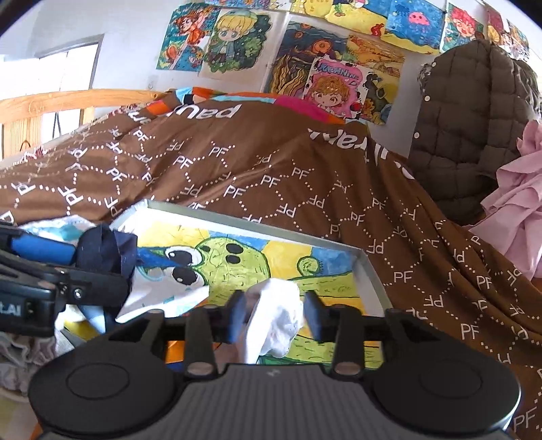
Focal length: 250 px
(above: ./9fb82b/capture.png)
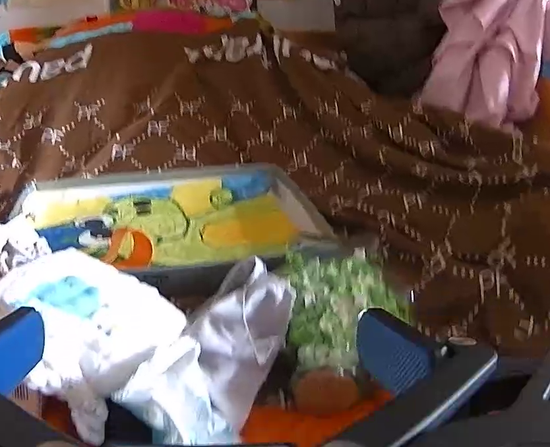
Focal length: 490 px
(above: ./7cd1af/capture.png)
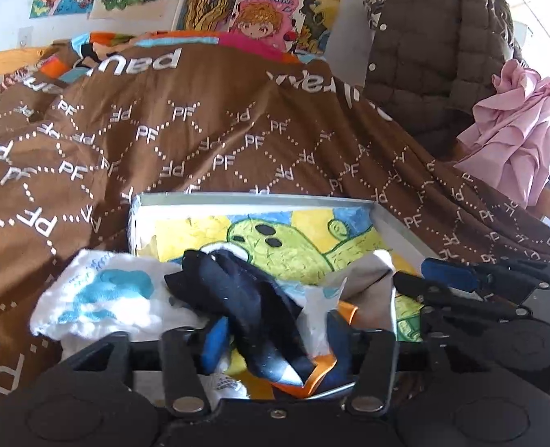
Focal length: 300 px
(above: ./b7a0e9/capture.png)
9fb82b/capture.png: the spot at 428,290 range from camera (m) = 0.326
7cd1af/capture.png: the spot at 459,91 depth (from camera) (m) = 0.650
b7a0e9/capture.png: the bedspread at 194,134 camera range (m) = 0.424
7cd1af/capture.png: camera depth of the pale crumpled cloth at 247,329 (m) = 0.342
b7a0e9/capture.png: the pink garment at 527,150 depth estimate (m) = 0.439
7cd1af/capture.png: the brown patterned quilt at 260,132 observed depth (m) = 0.768
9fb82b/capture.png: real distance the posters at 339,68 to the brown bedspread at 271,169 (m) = 0.701
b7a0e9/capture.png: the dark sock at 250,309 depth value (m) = 0.158
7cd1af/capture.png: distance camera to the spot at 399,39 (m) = 0.875
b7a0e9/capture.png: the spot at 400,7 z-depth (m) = 0.662
